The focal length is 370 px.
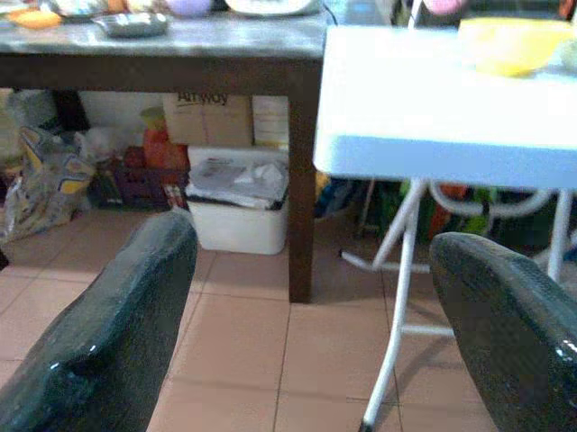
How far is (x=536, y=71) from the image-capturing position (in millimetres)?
500

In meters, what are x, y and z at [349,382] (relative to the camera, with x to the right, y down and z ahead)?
(0.142, 0.414, 0.889)

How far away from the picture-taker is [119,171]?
4.606 feet

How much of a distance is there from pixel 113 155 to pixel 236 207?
63.9 centimetres

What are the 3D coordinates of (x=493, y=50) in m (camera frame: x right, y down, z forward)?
(0.252, -0.203, 0.451)

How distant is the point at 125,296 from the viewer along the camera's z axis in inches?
2.51

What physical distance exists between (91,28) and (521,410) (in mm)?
1070

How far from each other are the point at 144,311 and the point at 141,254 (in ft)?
0.047

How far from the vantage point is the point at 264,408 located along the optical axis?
84.3 cm

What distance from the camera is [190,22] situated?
937 mm

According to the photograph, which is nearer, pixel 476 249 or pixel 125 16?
pixel 476 249

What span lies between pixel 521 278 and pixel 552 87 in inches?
18.51

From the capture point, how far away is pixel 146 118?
1.319 meters

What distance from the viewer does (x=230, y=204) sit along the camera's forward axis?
112.8 centimetres

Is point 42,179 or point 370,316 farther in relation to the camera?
point 42,179

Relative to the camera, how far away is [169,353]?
3.26 inches

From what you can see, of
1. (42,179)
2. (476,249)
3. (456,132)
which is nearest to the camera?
(476,249)

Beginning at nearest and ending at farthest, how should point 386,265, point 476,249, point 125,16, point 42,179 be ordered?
point 476,249
point 125,16
point 386,265
point 42,179

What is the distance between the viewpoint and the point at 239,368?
91.9cm

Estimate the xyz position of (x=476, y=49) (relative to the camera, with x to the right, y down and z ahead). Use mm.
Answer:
(238, -211, 465)

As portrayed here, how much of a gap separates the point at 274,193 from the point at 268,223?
0.106 metres

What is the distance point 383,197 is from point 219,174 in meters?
0.535

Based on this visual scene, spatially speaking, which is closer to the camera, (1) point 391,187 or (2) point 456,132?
(2) point 456,132
